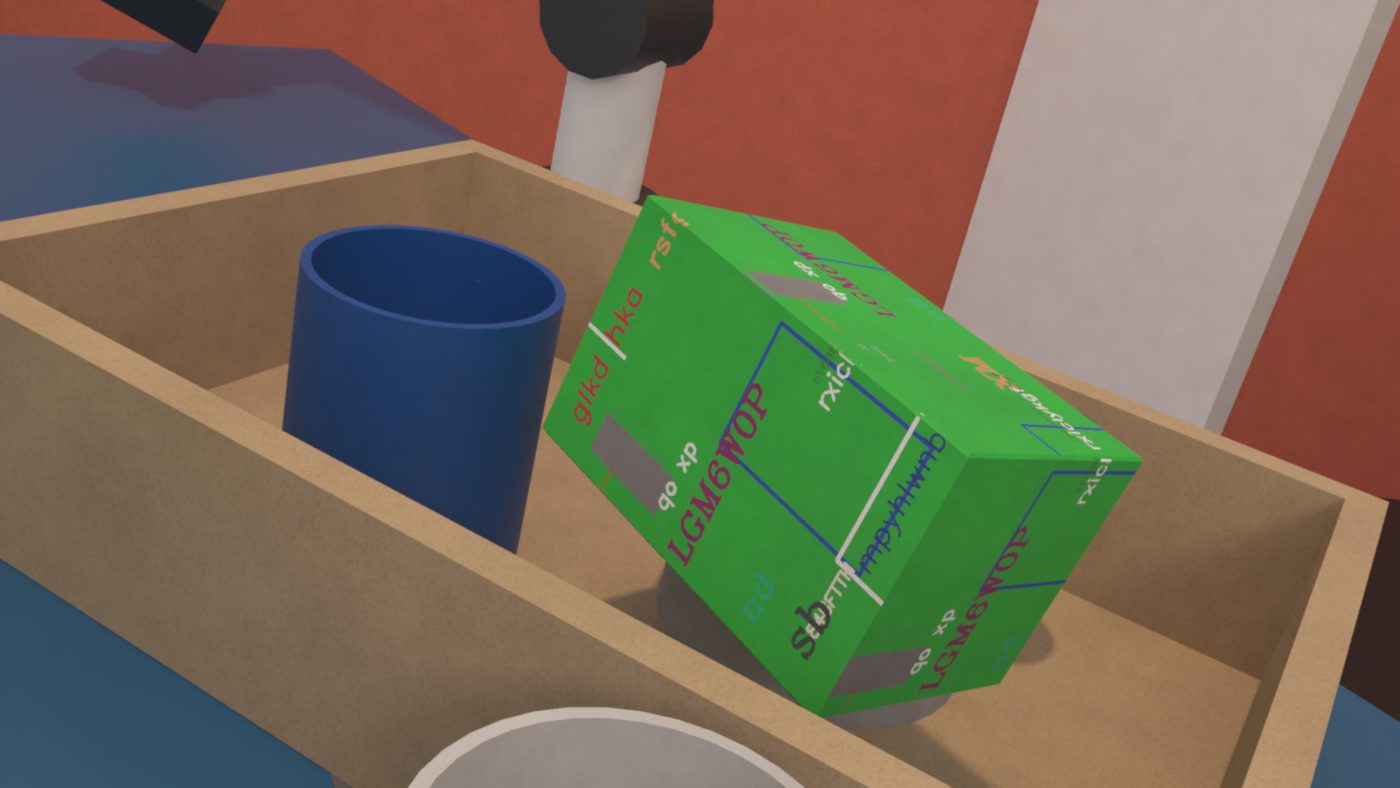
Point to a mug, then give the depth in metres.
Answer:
[426,377], 0.383 metres

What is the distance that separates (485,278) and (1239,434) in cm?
294.2

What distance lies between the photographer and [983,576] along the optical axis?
32.0 cm

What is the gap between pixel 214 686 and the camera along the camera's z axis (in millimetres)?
361

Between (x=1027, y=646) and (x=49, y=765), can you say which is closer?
(x=49, y=765)

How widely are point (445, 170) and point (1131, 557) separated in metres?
0.30

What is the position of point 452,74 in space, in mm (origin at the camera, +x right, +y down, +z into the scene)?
(-440, -567, 2501)

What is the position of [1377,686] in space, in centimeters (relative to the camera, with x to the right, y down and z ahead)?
(117.6, 50.8, 244.5)

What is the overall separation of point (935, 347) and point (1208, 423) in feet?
6.89

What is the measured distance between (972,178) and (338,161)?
2113 millimetres

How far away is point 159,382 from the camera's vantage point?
1.149ft

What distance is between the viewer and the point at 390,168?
543 millimetres

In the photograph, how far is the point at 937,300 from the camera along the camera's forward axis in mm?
2845

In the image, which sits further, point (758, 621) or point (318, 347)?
point (318, 347)

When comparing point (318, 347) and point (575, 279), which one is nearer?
point (318, 347)

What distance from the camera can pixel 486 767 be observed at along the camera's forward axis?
246mm

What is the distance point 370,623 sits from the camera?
32.6 cm

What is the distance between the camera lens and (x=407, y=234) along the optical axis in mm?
439
